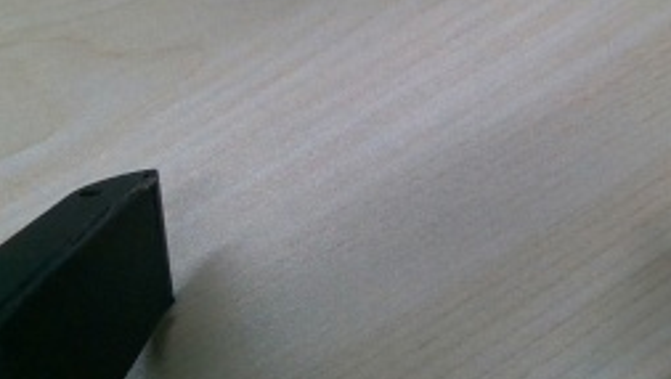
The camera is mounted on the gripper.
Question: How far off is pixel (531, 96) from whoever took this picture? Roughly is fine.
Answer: 11 cm

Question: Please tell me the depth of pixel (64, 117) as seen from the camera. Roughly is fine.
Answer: 12 cm

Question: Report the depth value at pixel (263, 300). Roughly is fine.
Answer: 10 cm

